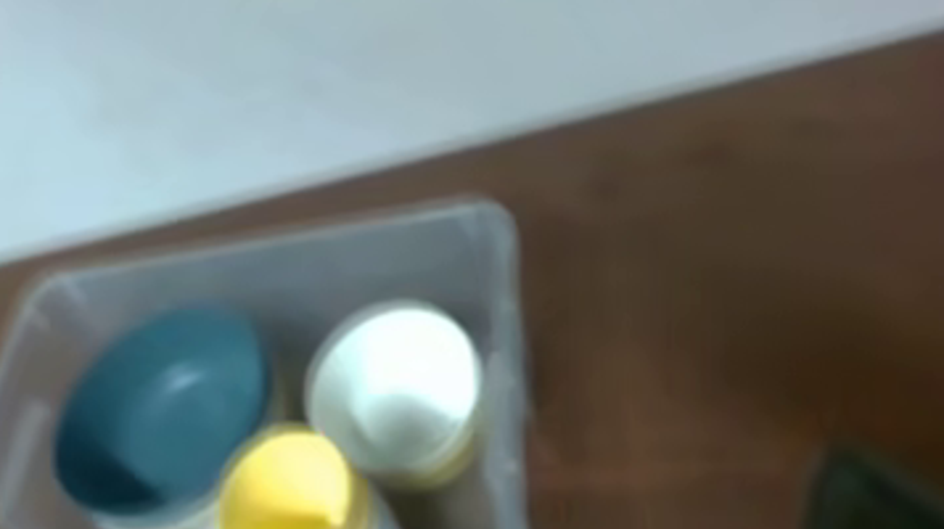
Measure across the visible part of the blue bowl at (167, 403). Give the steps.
Physical size ≈ 16.3 cm
Opposite edges: (94, 513), (232, 312)
Apparent size = √((232 − 94)² + (513 − 312)²) = 244 px
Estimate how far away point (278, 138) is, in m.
0.796
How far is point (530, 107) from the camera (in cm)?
76.3
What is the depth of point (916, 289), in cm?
56.4
